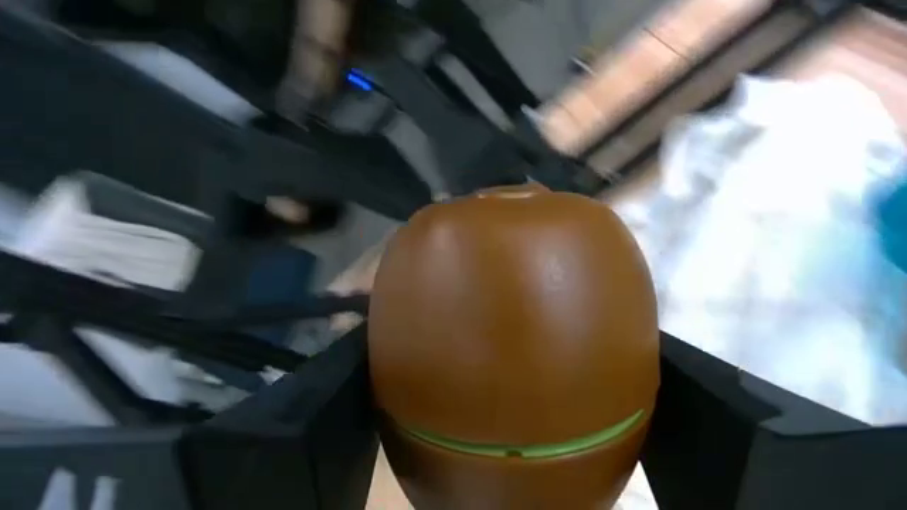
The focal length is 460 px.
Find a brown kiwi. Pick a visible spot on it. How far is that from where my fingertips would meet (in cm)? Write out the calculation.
Where the fingertips would meet: pixel (507, 332), depth ≈ 10.9 cm
Brown kiwi: pixel (513, 340), depth ≈ 6.3 cm
Forward = object depth − fingertip depth = 6.3 − 10.9 = -4.6 cm
Right of the fingertips ≈ -0.4 cm
Down from the fingertips ≈ -0.7 cm
Straight-line distance = √(forward² + right² + down²) = √((-4.6)² + (-0.4)² + (-0.7)²) = 4.7 cm
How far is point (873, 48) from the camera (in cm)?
40.0
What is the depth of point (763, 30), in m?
0.468
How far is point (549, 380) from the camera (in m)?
0.063
